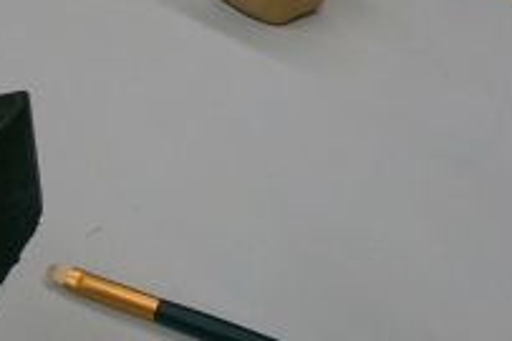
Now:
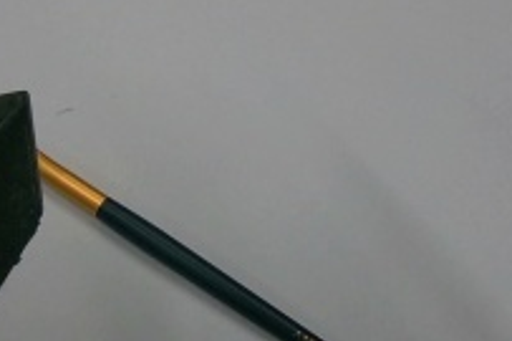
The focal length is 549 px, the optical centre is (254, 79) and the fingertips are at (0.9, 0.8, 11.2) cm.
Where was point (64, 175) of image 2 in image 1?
[116, 287]
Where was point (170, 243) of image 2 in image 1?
[231, 327]
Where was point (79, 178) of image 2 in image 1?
[129, 287]
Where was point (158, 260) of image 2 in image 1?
out of view
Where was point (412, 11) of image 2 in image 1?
[368, 88]
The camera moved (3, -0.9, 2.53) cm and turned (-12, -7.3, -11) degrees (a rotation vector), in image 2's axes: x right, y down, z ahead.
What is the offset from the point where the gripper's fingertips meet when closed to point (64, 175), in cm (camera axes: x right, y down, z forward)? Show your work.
In image 1: (116, 287)
Lens distortion: small
With the camera's turn undone = (116, 287) rotated by (12, 7.3, 11) degrees = (170, 140)
Shift in x = 170 − 64 = 106 px
Pixels from centre = 170 − 254 = -84 px
Depth = (focal length × move right − pixels from centre × move ahead) / shift = (549 × 3 − (-84) × 2.53) / 106 = (1647 − (-212.52)) / 106 = 1859.52 / 106 = 17.5 cm
Right of the camera = (x − centre x) × depth / focal length = (64 − 254) × 17.5 / 549 = -6.1 cm
Down from the camera = (y − centre y) × depth / focal length = (175 − 79) × 17.5 / 549 = 3.1 cm
From the fingertips = (right, down, depth) − fingertips = (-6.1, 3.1, 17.5) − (0.9, 0.8, 11.2) = (-7.0, 2.3, 6.3) cm
Would closing now pinch that exact spot? no
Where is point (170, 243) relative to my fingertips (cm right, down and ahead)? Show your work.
In image 1: (231, 327)
Lens distortion: small
With the camera's turn undone = (231, 327) rotated by (12, 7.3, 11) degrees = (267, 197)
Shift in x = 267 − 170 = 97 px
Pixels from centre = 267 − 254 = 13 px
Depth = (focal length × move right − pixels from centre × move ahead) / shift = (549 × 3 − 13 × 2.53) / 97 = (1647 − 32.89) / 97 = 1614.11 / 97 = 16.6 cm
Right of the camera = (x − centre x) × depth / focal length = (170 − 254) × 16.6 / 549 = -2.5 cm
Down from the camera = (y − centre y) × depth / focal length = (243 − 79) × 16.6 / 549 = 5.0 cm
From the fingertips = (right, down, depth) − fingertips = (-2.5, 5.0, 16.6) − (0.9, 0.8, 11.2) = (-3.4, 4.2, 5.4) cm
Would closing now pinch that exact spot? no
